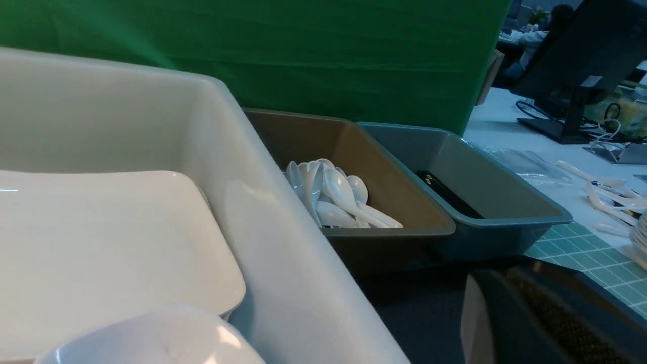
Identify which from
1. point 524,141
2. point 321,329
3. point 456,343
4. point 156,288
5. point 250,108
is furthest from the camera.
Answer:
point 524,141

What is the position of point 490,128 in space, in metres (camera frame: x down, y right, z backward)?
(-0.173, 0.482, -1.339)

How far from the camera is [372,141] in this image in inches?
27.16

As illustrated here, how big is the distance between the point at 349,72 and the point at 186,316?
0.494 meters

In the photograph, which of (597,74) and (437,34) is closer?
(437,34)

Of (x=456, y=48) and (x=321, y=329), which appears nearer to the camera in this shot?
(x=321, y=329)

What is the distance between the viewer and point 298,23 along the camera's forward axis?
62.3 centimetres

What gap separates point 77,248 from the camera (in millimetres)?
410

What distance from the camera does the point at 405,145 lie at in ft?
2.666

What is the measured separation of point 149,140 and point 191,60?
116 mm

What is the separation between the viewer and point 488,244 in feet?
2.006

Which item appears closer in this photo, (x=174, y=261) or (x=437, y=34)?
(x=174, y=261)

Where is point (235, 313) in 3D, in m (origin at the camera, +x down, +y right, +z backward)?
(0.118, -0.085, -0.429)

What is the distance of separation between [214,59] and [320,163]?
0.638 feet

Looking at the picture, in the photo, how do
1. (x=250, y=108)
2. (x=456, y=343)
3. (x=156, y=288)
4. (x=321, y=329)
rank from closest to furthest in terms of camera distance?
(x=321, y=329) → (x=156, y=288) → (x=456, y=343) → (x=250, y=108)

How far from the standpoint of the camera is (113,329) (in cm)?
28.2

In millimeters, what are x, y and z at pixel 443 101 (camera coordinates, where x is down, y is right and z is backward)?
(-155, 211, -823)

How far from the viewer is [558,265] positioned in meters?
0.645

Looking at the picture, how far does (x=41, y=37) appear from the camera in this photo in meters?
0.502

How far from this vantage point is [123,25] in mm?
531

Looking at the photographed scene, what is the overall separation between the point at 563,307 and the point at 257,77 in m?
0.594

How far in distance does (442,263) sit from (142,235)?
0.381 meters
